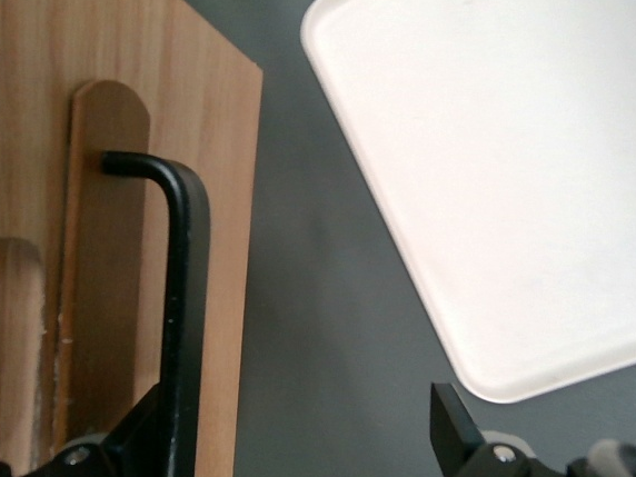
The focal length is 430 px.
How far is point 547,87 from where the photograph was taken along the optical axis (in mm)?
341

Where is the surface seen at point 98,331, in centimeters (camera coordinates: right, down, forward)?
(-7.0, 3.0, 13.7)

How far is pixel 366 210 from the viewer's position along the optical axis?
39.2 centimetres

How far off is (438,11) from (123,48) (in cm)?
30.7

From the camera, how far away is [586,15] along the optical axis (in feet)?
1.083

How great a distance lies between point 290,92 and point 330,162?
0.079 metres

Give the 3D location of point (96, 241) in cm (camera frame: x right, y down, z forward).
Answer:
(-6.9, 0.1, 13.3)

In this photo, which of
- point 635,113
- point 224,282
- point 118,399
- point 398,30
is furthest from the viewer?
point 398,30

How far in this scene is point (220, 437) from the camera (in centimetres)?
22.6

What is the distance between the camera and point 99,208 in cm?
13.4

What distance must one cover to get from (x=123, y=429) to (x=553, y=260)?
33.7cm

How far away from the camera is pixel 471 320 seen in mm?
363

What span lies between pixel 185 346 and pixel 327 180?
0.301 metres

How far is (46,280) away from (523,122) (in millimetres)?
350

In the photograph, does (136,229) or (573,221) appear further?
(573,221)

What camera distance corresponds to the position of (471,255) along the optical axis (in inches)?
14.27

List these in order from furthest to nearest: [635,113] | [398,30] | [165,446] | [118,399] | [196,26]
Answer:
[398,30]
[635,113]
[196,26]
[118,399]
[165,446]

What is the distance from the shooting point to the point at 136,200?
154 millimetres

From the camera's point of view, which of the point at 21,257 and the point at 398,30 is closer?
the point at 21,257

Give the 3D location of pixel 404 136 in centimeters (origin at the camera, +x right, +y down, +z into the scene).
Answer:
(7.6, -9.0, 37.8)

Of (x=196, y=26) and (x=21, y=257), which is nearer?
(x=21, y=257)

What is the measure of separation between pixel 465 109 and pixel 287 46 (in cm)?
17.8

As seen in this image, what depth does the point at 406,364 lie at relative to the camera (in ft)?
1.258
